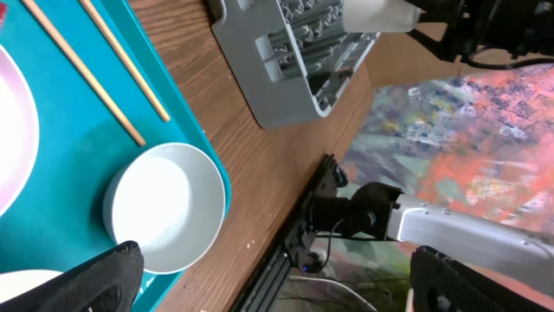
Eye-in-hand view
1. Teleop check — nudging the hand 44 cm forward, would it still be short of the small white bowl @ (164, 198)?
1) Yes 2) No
2) No
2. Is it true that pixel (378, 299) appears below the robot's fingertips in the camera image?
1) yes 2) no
1) yes
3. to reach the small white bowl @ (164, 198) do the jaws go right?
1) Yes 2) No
2) No
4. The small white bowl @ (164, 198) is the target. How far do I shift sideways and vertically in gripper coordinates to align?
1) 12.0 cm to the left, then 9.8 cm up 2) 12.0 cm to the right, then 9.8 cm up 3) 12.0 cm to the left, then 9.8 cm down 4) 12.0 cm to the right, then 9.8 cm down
3) 12.0 cm to the left, then 9.8 cm down
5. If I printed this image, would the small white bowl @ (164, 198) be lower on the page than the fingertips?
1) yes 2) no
2) no
